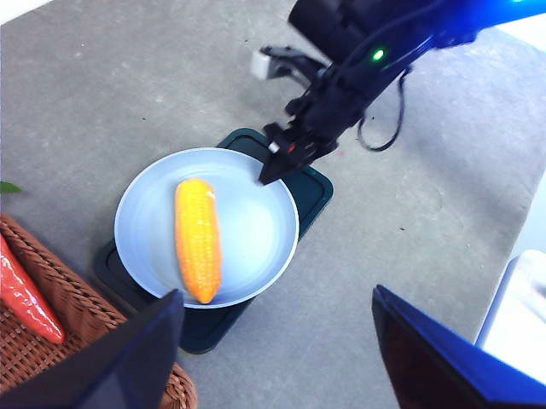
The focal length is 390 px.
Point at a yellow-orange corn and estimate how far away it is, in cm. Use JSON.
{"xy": [198, 239], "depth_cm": 41.4}
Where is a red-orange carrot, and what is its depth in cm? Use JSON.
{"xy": [21, 294], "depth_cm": 35.5}
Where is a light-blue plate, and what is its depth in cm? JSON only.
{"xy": [260, 221], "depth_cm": 47.2}
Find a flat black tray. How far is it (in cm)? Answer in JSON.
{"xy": [311, 182], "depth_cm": 51.6}
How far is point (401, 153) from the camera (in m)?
0.564
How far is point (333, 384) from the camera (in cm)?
39.3
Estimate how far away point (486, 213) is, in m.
0.528
